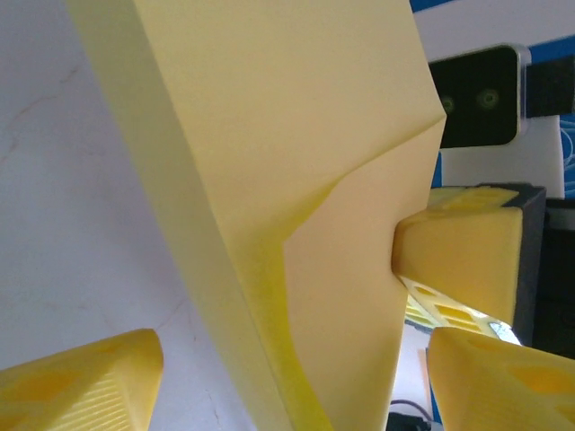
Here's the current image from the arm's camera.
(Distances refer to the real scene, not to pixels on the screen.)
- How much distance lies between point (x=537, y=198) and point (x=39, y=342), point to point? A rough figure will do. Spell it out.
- Two hundred thirty-seven millimetres
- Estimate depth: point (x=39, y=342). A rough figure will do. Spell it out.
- One hundred eighty-five millimetres
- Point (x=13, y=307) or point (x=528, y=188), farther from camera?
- Point (x=13, y=307)
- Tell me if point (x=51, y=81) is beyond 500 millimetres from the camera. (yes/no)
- No
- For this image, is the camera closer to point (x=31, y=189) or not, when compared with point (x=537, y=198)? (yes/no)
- No
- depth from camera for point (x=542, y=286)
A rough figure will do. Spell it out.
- One hundred thirty-six millimetres
